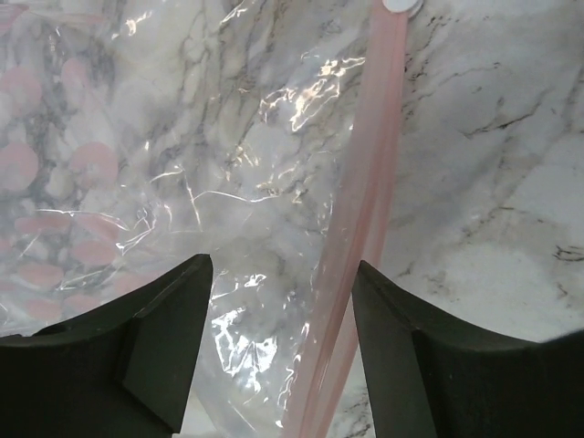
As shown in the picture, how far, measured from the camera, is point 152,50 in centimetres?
20.3

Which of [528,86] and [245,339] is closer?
[528,86]

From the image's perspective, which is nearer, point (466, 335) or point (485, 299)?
point (466, 335)

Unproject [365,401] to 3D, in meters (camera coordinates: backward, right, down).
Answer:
(-0.252, 0.050, 0.127)

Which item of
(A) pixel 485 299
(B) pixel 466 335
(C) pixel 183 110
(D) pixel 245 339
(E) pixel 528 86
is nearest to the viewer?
(B) pixel 466 335

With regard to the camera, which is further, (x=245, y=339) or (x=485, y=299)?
(x=245, y=339)

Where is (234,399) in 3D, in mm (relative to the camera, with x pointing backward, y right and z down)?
(-311, -53, 154)

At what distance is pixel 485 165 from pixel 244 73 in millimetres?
128

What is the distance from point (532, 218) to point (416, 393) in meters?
0.13

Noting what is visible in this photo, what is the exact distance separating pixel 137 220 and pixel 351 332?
174 millimetres

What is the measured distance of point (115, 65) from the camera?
216 mm

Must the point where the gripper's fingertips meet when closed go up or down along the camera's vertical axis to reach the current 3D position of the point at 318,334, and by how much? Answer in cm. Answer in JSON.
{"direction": "down", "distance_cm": 5.7}

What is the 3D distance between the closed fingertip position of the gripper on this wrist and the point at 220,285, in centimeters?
12.3

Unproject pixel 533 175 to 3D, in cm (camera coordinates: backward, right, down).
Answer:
(-15.6, 10.6, -2.1)

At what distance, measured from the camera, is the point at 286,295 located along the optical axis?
0.24 m

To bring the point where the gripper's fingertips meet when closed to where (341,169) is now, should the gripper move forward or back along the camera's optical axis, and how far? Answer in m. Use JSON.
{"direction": "forward", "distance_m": 0.040}

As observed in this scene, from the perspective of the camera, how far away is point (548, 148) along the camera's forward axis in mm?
150

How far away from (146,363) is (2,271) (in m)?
0.40

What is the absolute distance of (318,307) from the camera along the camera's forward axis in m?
0.23

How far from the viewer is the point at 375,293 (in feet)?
0.35

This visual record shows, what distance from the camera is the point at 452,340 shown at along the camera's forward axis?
6.9 cm

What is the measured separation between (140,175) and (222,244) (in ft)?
0.24

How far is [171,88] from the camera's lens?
208 mm

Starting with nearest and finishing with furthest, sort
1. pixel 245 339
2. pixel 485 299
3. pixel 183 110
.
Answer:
1. pixel 485 299
2. pixel 183 110
3. pixel 245 339

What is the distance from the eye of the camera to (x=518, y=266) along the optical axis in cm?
17.5

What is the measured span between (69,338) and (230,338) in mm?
229

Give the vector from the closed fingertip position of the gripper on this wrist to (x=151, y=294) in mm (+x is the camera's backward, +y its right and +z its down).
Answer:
(50, -33, 1)
